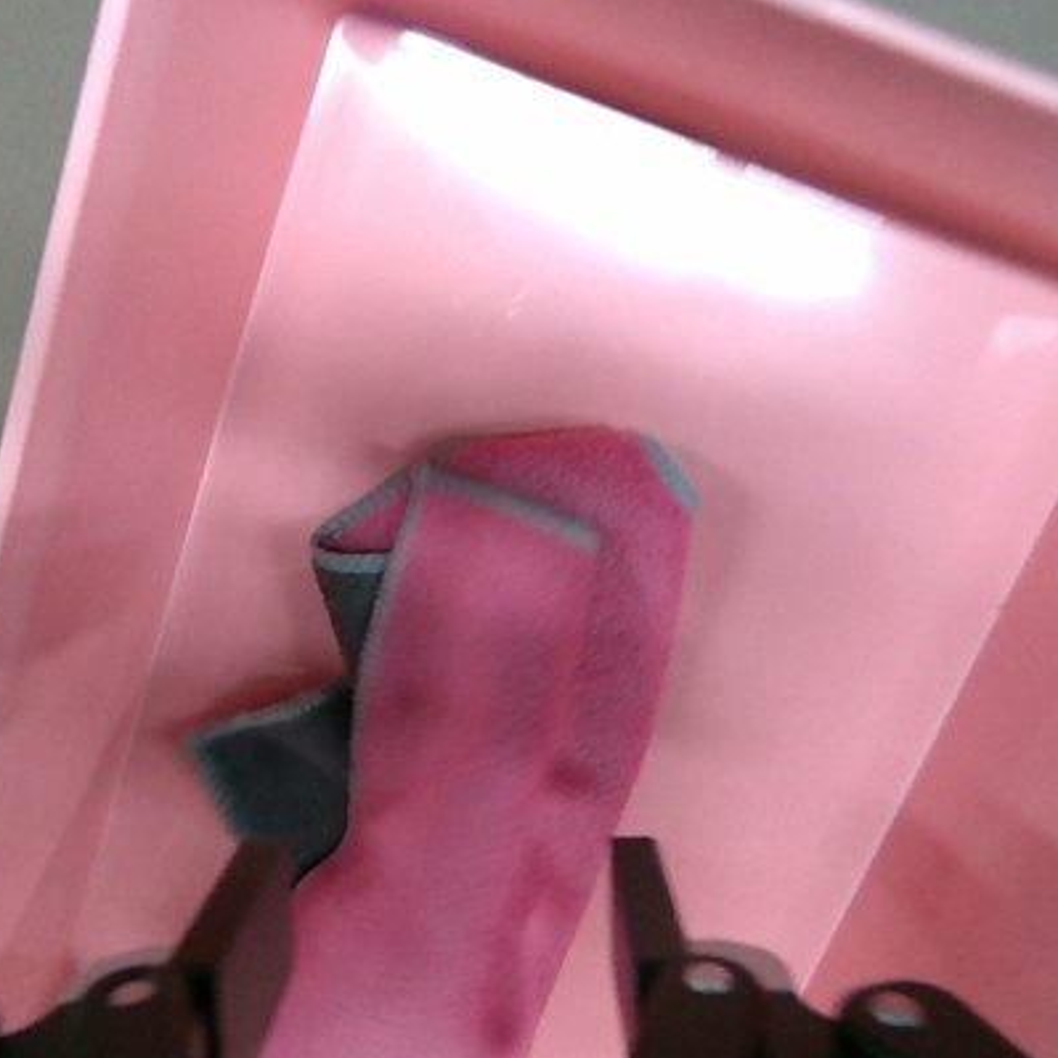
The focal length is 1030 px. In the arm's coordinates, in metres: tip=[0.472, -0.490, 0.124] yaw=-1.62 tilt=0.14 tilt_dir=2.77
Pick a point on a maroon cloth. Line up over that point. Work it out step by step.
Maroon cloth: at (489, 746)
Where the gripper would land: (489, 646)
Error right in the image ≈ -0.001 m
Error up in the image ≈ -0.027 m
Image right, in the arm's axes = (cos(yaw), sin(yaw)) = (cos(-1.62), sin(-1.62)) = (-0.049, -0.999)
Image up, in the arm's axes = (-sin(yaw), cos(yaw)) = (0.999, -0.049)
Move = error right × image right + error up × image up = -0.001 × (-0.049, -0.999) + (-0.027) × (0.999, -0.049) = (-0.027, 0.002) m
New position = tip + move = (0.472, -0.490) + (-0.027, 0.002) = (0.445, -0.488) m
Distance to move = √((-0.027)² + 0.002²) = 0.027 m
Lined up before moving (within 0.02 m)? 0.027 ≥ 0.02, so no
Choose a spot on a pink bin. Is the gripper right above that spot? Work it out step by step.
Pink bin: at (115, 401)
Where the gripper would land: (489, 646)
Error right in the image ≈ -0.072 m
Error up in the image ≈ 0.069 m
Image right, in the arm's axes = (cos(yaw), sin(yaw)) = (cos(-1.62), sin(-1.62)) = (-0.049, -0.999)
Image up, in the arm's axes = (-sin(yaw), cos(yaw)) = (0.999, -0.049)
Move = error right × image right + error up × image up = -0.072 × (-0.049, -0.999) + 0.069 × (0.999, -0.049) = (0.072, 0.069) m
New position = tip + move = (0.472, -0.490) + (0.072, 0.069) = (0.544, -0.421) m
Distance to move = √(0.072² + 0.069²) = 0.100 m
Lined up (within 0.02 m)? 0.100 ≥ 0.02, so no
